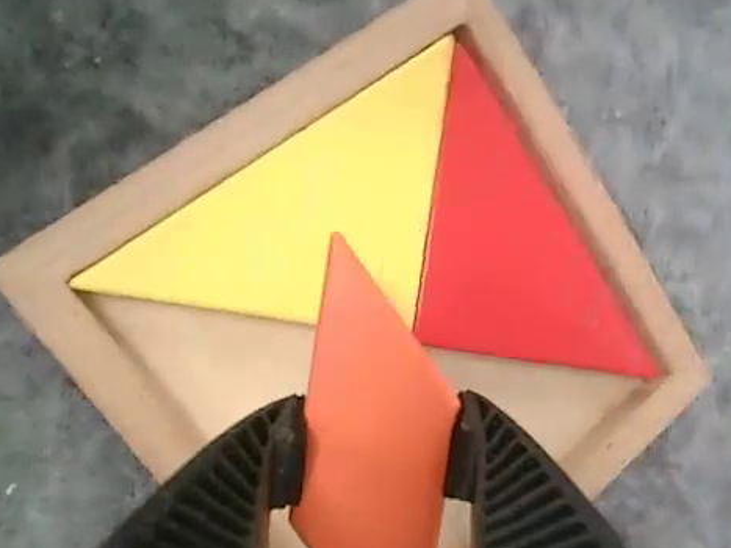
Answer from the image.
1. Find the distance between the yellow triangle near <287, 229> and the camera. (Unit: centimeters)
15.2
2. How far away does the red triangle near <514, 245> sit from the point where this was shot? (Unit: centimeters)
16.9
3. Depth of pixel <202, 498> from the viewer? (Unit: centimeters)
9.6
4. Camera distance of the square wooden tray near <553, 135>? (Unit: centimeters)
17.3
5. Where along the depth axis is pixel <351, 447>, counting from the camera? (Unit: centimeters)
11.8
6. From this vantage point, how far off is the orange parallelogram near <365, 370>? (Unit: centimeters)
12.0
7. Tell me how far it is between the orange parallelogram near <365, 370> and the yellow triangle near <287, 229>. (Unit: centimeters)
4.4
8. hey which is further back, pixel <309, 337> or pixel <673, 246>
pixel <673, 246>
